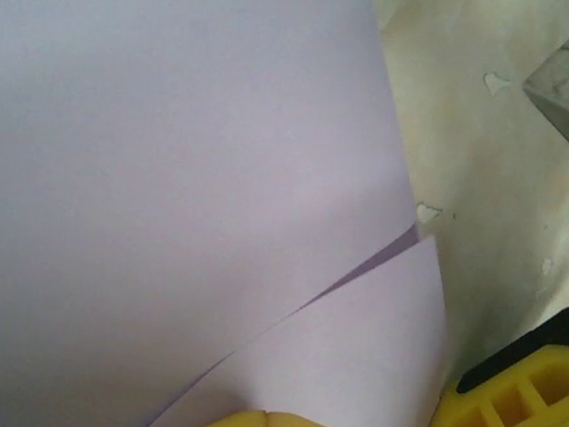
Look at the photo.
depth to point column 268, row 91: 9.6 cm
foreground pick, point column 354, row 200 vs point column 174, row 69: Point column 174, row 69
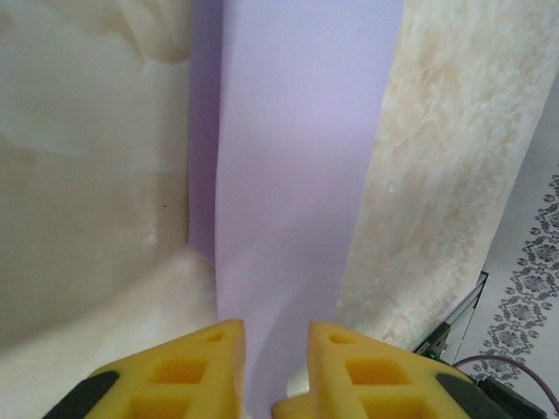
depth to point column 44, row 186: 7.9 cm
foreground pick, point column 324, row 116 vs point column 387, row 347: Point column 387, row 347
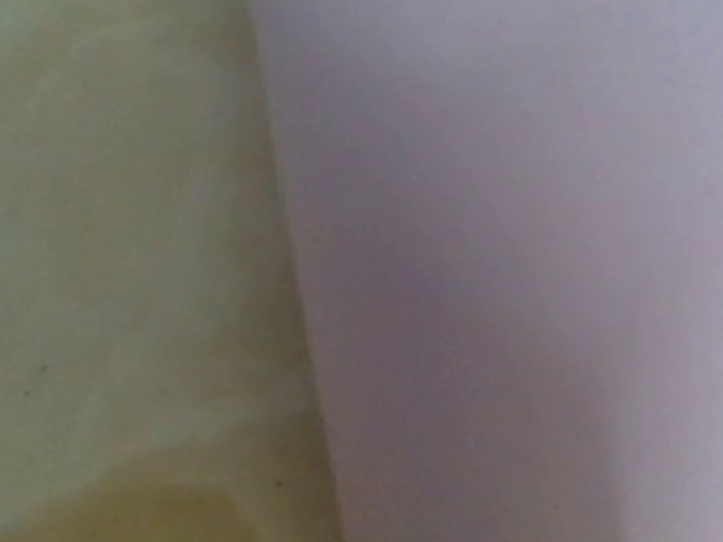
depth to point column 282, row 234: 7.9 cm
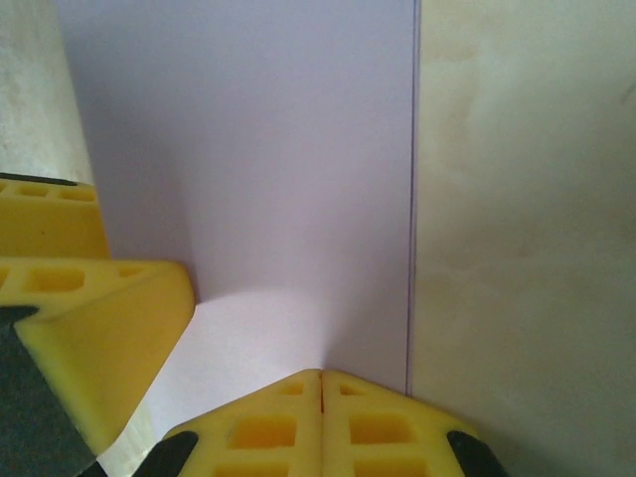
depth to point column 183, row 67: 8.2 cm
